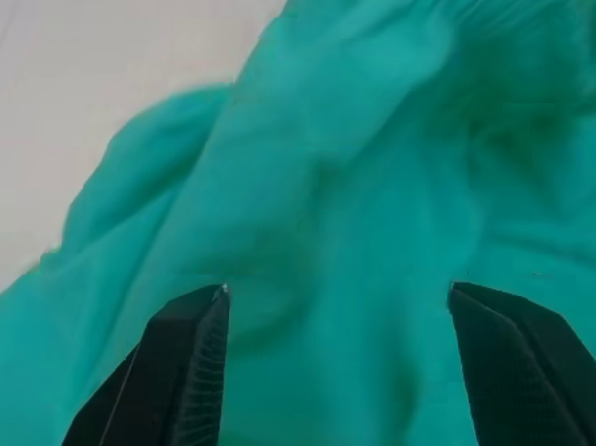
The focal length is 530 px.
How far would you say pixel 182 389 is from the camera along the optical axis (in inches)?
2.67

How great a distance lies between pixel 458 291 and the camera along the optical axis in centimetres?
9.6

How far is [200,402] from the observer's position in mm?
75

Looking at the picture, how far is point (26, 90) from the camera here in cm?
29.0

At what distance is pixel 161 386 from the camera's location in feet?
0.221

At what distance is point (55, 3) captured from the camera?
34.9 cm

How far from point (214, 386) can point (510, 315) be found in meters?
0.047

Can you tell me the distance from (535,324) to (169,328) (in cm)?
5.4

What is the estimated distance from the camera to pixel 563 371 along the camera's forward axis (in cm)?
6.7

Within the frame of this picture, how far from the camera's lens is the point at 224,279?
0.384 feet

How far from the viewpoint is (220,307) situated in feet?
0.302

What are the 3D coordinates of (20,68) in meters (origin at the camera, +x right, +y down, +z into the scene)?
(-0.158, -0.088, 0.304)

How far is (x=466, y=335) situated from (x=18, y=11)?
14.40 inches

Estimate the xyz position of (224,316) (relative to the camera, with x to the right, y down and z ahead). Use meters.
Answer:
(-0.013, 0.017, 0.094)

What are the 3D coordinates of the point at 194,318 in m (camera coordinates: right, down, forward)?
(-0.016, 0.014, 0.080)
